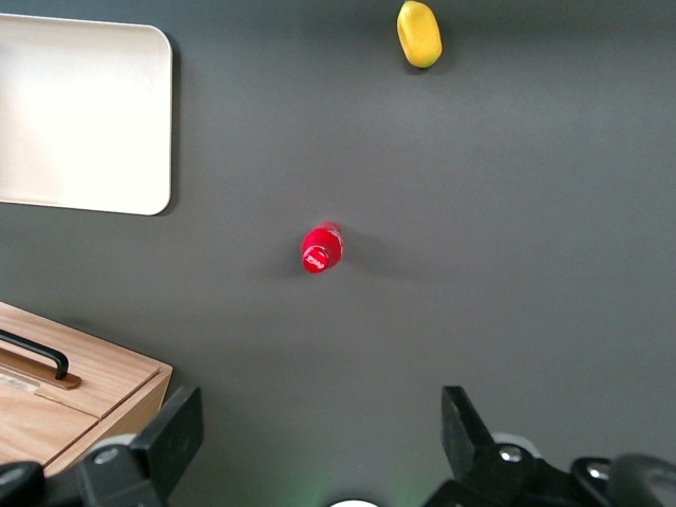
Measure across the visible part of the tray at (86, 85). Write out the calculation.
Actual size ≈ 26.7 cm
Edges: (84, 209), (86, 22)
Apparent size = √((86 - 84)² + (209 - 22)²) = 187 px
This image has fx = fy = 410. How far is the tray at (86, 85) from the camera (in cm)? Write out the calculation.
Distance from the camera = focal length · actual size / apparent size = 410 · 26.7 / 187 = 58.5 cm
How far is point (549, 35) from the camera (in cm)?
55.7
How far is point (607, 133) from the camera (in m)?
0.58
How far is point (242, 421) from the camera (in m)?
0.67
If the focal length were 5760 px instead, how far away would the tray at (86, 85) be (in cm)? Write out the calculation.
Distance from the camera = focal length · actual size / apparent size = 5760 · 26.7 / 187 = 822.4 cm
